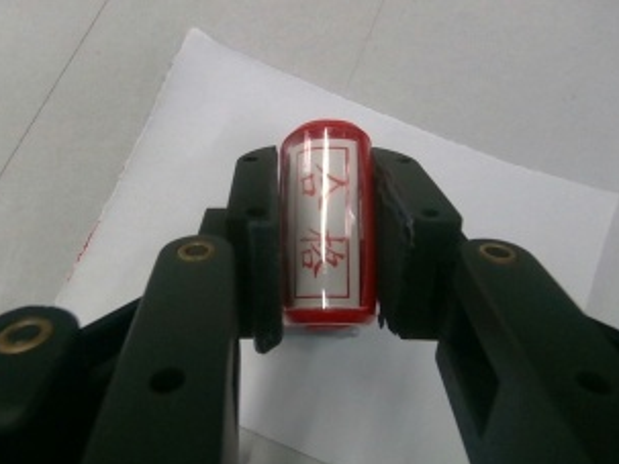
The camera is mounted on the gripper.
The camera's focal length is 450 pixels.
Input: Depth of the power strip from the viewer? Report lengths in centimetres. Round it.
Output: I can't tell, because I don't see any power strip.
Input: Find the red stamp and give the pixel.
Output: <325, 229>
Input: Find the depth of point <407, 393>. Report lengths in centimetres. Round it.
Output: 13 cm
